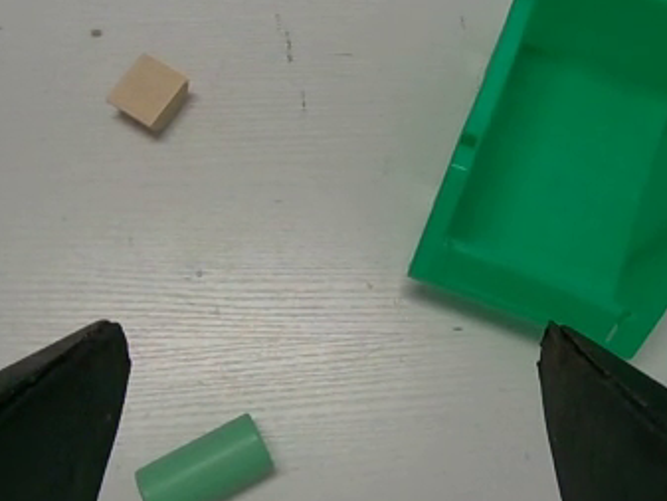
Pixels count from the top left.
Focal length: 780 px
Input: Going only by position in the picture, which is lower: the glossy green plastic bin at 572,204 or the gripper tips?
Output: the gripper tips
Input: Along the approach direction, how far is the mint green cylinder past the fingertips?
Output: around 7.2 cm
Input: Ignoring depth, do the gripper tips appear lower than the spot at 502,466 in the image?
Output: no
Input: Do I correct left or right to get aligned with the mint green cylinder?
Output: left
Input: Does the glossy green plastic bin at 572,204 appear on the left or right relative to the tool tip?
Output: right
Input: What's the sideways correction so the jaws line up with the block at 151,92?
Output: left: 11.1 cm
